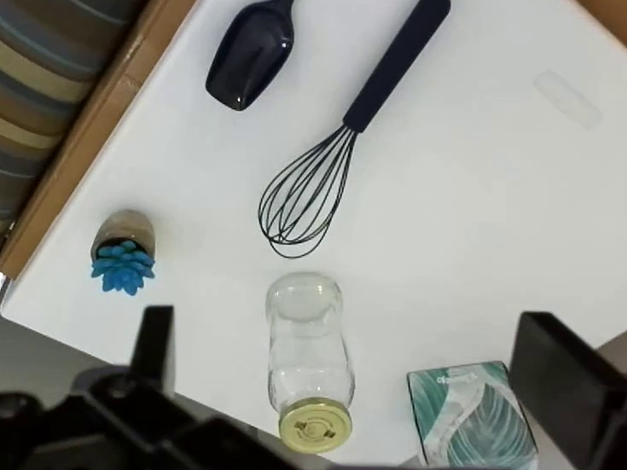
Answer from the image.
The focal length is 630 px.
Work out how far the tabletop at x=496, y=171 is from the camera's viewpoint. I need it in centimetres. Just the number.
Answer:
62.7
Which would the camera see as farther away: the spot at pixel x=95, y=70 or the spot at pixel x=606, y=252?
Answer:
spot at pixel x=606, y=252
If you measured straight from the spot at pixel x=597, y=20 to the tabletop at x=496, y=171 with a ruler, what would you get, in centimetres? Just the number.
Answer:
14.7
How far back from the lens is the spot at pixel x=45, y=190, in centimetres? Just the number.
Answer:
63.8
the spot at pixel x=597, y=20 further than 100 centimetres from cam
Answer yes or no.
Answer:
no
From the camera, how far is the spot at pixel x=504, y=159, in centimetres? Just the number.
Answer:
61.9
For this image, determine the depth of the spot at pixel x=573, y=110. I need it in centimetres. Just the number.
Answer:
59.2
